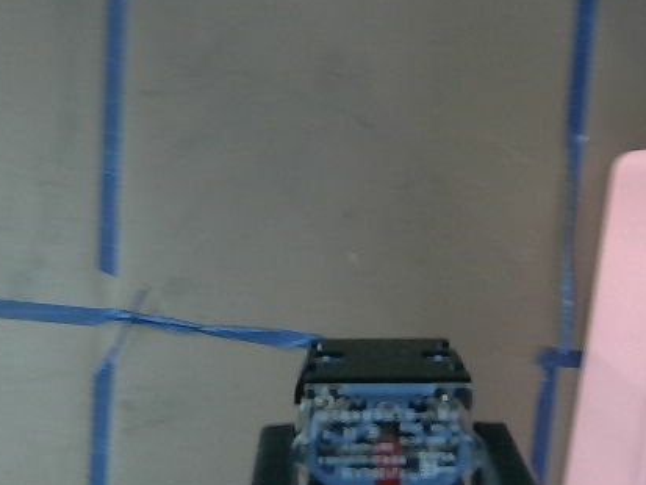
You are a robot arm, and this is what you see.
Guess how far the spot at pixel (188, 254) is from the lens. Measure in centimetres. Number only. 38.0
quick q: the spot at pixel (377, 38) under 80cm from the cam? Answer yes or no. Yes.
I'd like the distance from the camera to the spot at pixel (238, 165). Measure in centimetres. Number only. 37.2
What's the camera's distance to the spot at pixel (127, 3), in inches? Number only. 14.2
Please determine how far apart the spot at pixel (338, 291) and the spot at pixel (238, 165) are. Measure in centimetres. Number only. 8.4
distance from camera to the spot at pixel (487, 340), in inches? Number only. 15.2
